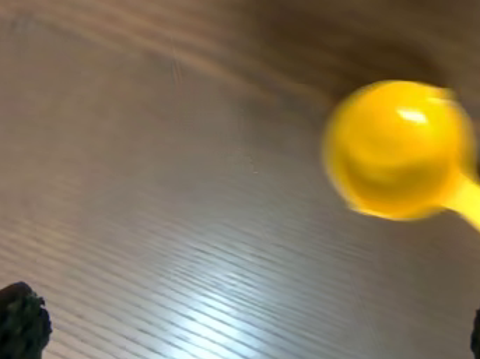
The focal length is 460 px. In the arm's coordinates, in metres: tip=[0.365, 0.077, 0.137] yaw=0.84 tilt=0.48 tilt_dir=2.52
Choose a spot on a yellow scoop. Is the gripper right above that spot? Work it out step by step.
Yellow scoop: pixel (398, 144)
Going straight down, the gripper lands at: (276, 226)
Error right in the image ≈ 0.056 m
Error up in the image ≈ 0.042 m
Image right, in the arm's axes = (cos(yaw), sin(yaw)) = (cos(0.84), sin(0.84)) = (0.667, 0.745)
Image up, in the arm's axes = (-sin(yaw), cos(yaw)) = (-0.745, 0.667)
Move = error right × image right + error up × image up = 0.056 × (0.667, 0.745) + 0.042 × (-0.745, 0.667) = (0.006, 0.070) m
Goal = tip + move = (0.365, 0.077) + (0.006, 0.070) = (0.371, 0.147) m
Length of the move = √(0.006² + 0.070²) = 0.070 m
Lined up (within 0.02 m)? 0.070 ≥ 0.02, so no
